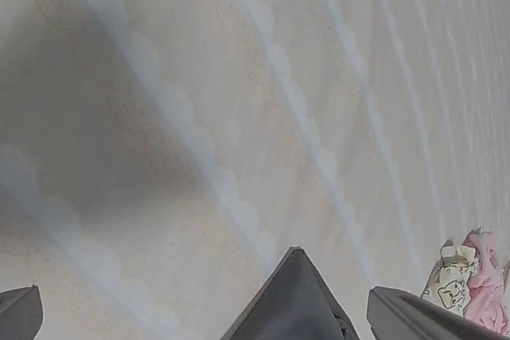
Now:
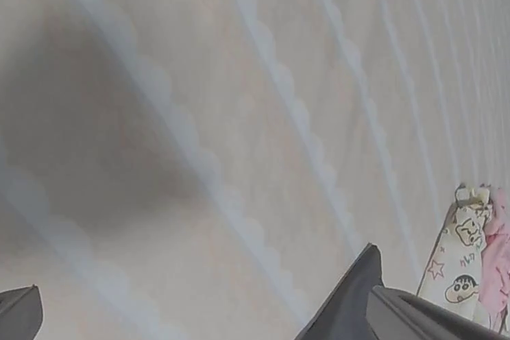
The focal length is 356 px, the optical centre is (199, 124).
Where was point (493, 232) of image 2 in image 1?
[479, 285]
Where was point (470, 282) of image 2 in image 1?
out of view
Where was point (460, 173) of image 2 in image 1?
[447, 230]
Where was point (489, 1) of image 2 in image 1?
[487, 40]
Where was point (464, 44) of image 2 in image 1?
[457, 100]
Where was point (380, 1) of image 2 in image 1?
[364, 94]
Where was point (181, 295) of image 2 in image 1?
out of view
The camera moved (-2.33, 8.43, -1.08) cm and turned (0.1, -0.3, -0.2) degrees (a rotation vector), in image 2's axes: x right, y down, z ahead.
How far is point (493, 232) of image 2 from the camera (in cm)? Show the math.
In image 1: (479, 285)
Lens distortion: too large to triangulate
Depth ~ 44.2 cm
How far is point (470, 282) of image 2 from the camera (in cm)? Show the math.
In image 1: out of view, so can't triangulate
Depth ~ 37.3 cm
